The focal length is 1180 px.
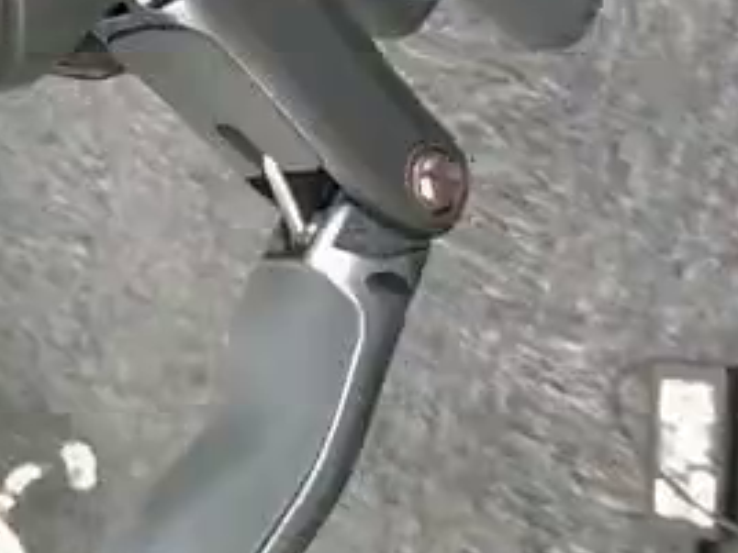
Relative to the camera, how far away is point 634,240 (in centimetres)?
78.3

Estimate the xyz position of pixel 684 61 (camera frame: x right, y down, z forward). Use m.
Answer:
(0.203, -0.138, 0.761)

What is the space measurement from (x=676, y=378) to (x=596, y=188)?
0.14 m

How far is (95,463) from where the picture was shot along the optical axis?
3.836ft

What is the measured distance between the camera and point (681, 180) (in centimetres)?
76.1

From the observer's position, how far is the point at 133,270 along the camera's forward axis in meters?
1.14

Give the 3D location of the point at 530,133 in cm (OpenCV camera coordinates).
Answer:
(11.4, -10.1, 83.6)

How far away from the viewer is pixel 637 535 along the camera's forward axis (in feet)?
2.55

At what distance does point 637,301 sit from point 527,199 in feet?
0.37

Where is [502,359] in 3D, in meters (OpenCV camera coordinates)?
(0.097, 0.060, 0.849)

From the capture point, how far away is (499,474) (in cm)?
85.0

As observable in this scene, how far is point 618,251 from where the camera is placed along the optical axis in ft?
2.59

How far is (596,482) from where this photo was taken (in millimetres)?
799

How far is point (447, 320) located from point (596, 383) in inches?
5.23

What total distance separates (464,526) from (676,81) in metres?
0.35

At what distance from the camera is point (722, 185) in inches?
29.21

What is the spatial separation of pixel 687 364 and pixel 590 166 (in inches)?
5.96
